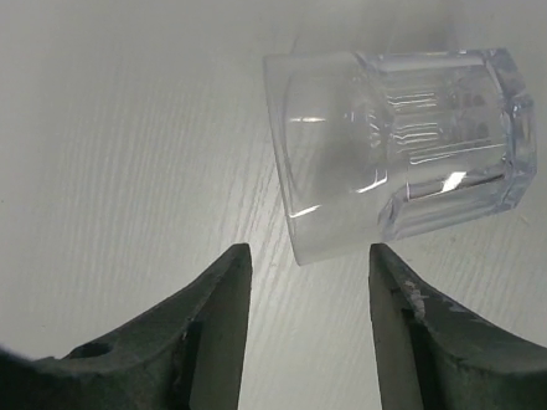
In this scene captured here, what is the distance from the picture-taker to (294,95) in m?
0.220

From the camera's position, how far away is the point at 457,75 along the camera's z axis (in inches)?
8.17

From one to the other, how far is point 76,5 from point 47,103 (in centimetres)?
5.0

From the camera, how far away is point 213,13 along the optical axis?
0.227 meters

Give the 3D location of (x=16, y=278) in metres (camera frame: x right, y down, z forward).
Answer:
(-0.137, 0.039, 0.272)

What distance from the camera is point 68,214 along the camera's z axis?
259 millimetres

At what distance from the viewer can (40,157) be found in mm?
256

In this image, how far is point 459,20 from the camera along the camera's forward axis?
209mm

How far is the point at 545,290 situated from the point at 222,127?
0.175 meters

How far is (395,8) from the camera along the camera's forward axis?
0.213 metres

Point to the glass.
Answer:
[395, 149]

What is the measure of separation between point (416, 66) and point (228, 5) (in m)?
0.091

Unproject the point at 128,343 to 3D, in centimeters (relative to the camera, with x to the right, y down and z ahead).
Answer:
(-2.3, 2.2, 8.1)

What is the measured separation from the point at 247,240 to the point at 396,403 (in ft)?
0.488

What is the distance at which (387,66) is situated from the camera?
210 millimetres

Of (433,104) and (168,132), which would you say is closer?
(433,104)

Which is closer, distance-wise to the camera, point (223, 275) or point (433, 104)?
point (223, 275)

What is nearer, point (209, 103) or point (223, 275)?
point (223, 275)
